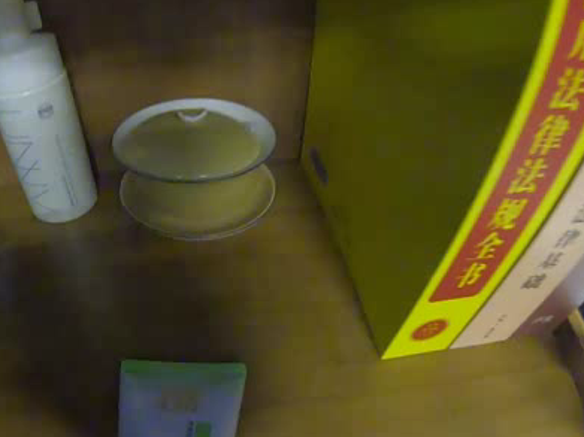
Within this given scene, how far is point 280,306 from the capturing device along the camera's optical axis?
294mm

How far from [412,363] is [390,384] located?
2.2 cm

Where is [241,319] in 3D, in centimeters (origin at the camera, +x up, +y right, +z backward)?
(-6.9, -2.9, -28.4)

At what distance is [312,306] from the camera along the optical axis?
0.30 m

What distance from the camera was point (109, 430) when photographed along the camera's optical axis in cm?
21.6

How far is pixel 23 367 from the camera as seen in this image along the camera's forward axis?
9.28 inches

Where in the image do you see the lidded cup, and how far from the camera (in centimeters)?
[193, 166], 27.0 centimeters

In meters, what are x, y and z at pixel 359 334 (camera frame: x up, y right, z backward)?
(-0.078, 0.042, -0.285)

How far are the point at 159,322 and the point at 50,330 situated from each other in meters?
0.07

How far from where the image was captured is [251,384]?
10.01 inches

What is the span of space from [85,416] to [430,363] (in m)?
0.20

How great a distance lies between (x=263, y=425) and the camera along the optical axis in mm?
237

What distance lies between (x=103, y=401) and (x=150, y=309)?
0.236 ft

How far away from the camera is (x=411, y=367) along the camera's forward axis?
10.70 inches

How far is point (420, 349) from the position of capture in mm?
271
